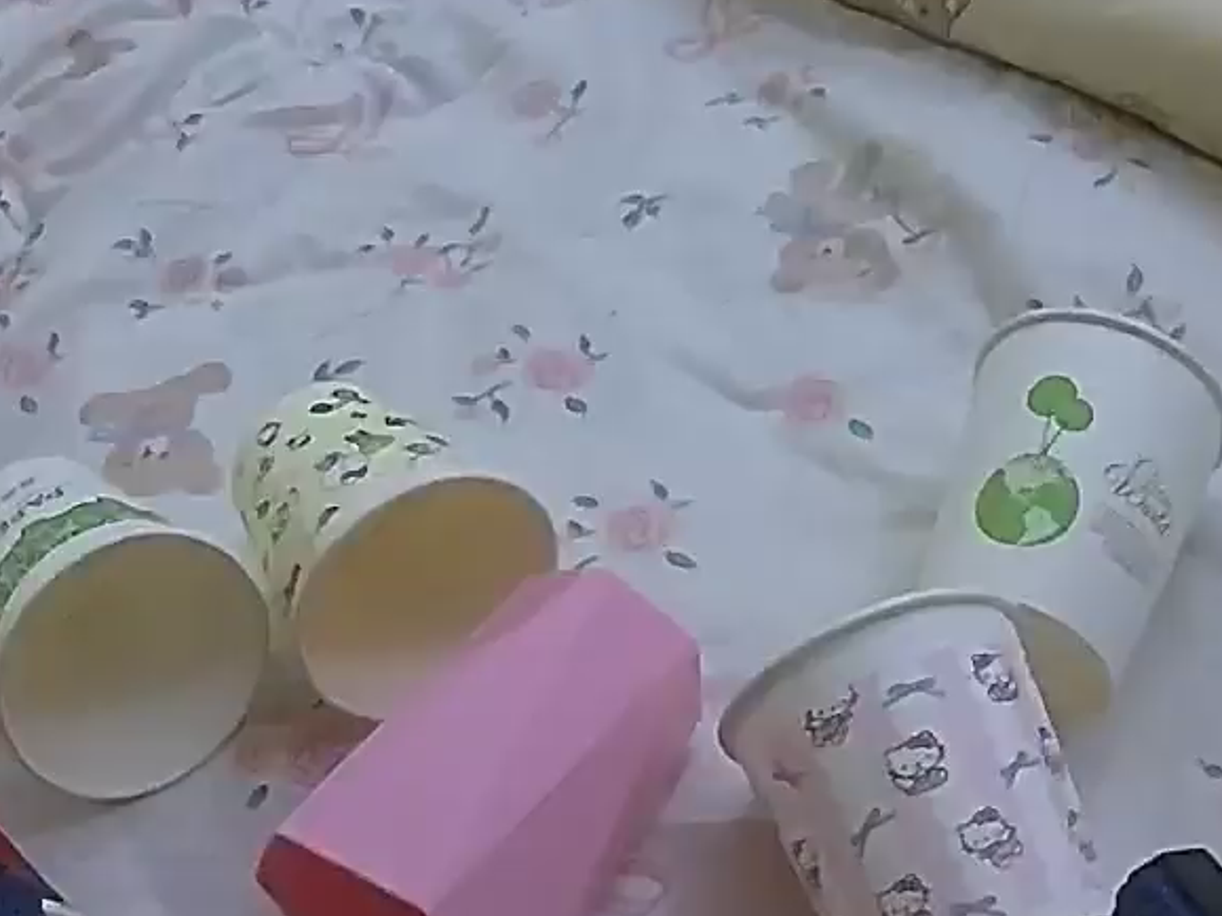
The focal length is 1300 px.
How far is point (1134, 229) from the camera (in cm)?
39.8
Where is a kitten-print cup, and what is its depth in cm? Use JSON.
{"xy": [904, 754], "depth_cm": 23.4}
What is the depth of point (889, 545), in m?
0.347
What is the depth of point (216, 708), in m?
0.320
